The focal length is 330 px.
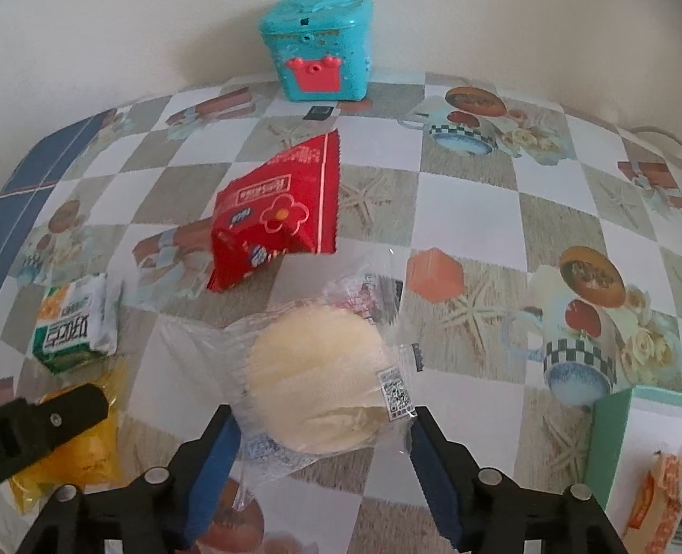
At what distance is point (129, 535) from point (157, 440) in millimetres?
111

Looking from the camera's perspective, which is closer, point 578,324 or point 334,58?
point 578,324

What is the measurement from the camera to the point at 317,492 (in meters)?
0.120

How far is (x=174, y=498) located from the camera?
0.059 m

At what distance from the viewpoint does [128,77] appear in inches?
12.17

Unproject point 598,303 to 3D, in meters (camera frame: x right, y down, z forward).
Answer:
(0.150, 0.009, 0.150)

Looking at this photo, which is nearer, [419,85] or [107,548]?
[107,548]

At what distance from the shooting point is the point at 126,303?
178 mm

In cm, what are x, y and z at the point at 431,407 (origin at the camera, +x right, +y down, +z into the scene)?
(4.1, 5.6, 13.5)

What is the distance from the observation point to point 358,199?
196mm

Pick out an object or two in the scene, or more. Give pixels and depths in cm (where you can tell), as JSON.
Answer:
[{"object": "yellow pack", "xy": [82, 461], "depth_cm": 10.6}, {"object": "teal toy chest", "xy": [318, 46], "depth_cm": 20.3}, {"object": "green-rimmed box", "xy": [609, 428]}, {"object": "red pack", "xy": [280, 213], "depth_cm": 13.4}, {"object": "green pack", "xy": [74, 324], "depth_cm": 14.5}, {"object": "clear-wrapped pale round bun", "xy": [318, 374]}]

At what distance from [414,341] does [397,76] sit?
0.254 m

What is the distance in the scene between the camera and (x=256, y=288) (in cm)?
17.3

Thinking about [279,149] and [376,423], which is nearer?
[376,423]

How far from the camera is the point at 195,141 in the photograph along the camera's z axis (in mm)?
254

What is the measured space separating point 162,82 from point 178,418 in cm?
39.2

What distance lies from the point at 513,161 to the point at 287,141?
0.545ft

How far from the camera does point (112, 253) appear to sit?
0.201 m
